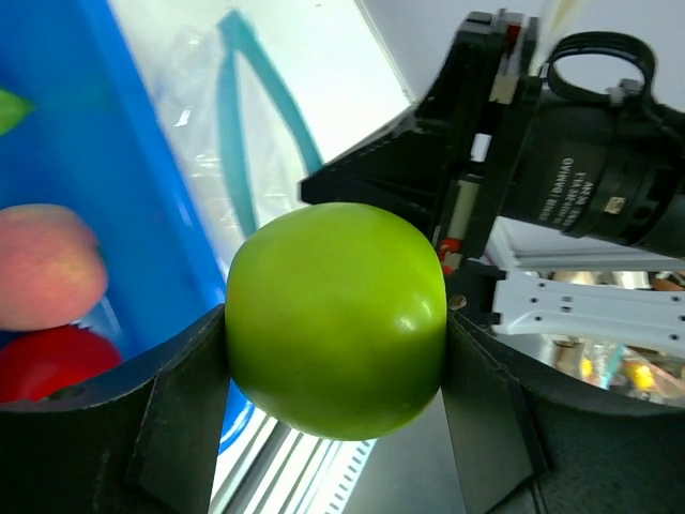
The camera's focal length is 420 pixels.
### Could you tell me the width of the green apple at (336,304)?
approximately 64 millimeters

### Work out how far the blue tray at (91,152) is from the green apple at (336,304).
approximately 224 millimeters

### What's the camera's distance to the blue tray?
approximately 254 millimeters

